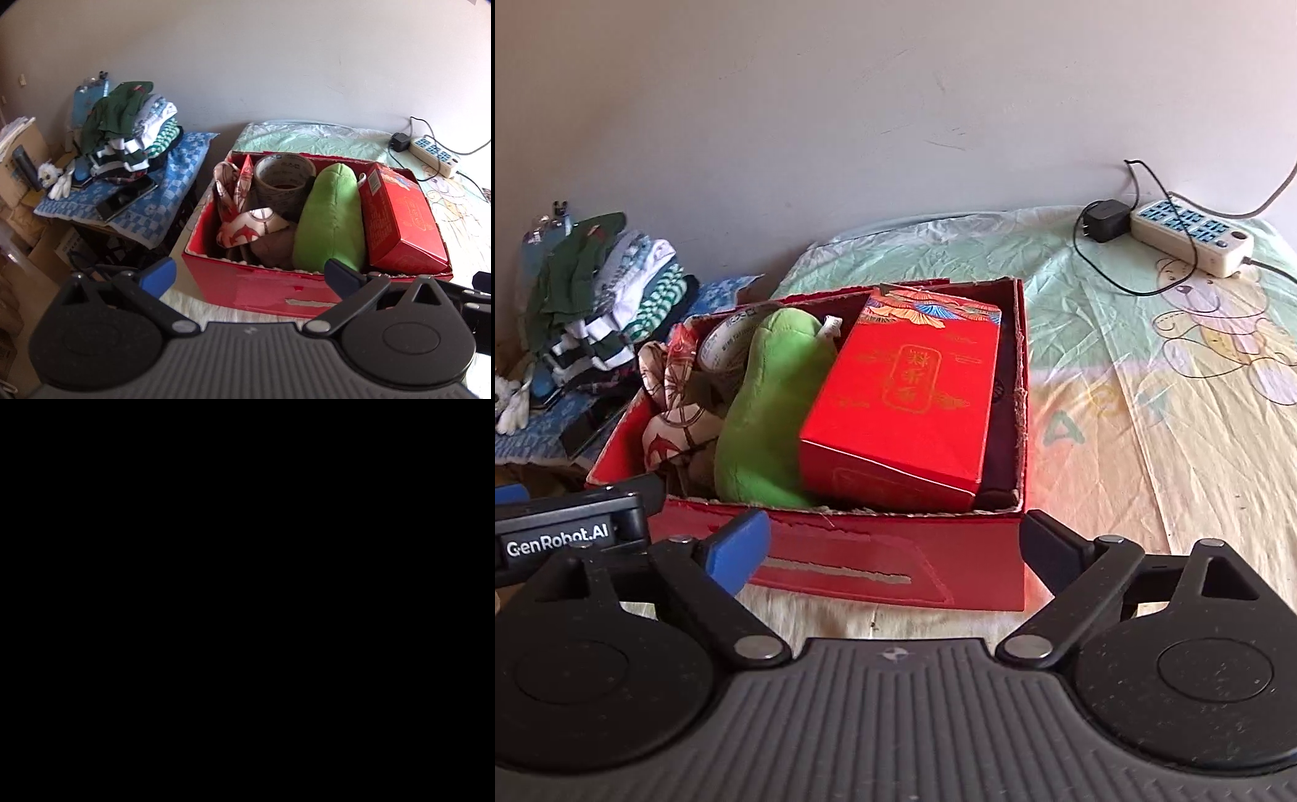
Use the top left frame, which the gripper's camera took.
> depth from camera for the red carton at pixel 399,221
I'd say 174 mm.
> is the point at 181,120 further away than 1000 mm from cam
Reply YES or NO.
NO.
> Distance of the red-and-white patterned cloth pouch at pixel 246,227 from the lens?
Close to 231 mm.
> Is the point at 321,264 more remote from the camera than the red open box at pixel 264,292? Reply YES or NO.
NO.
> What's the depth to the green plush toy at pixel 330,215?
About 211 mm.
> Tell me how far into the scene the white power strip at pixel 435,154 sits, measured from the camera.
Looks like 485 mm.
